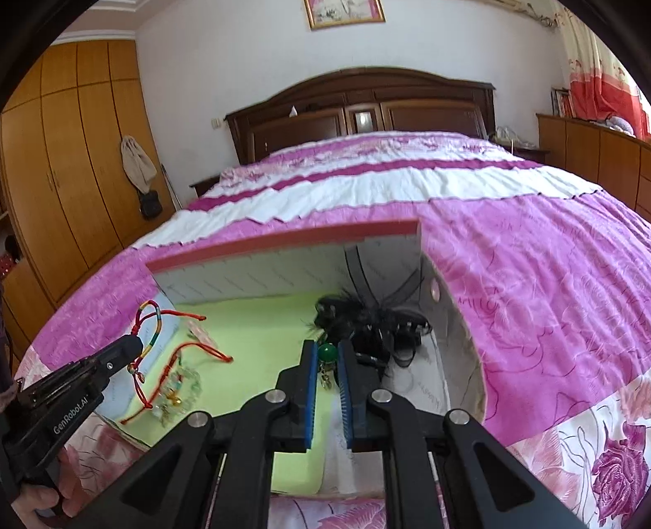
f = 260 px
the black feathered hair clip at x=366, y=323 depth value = 0.16 meters.
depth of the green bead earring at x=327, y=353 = 0.15 meters.
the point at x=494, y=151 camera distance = 0.92 meters.
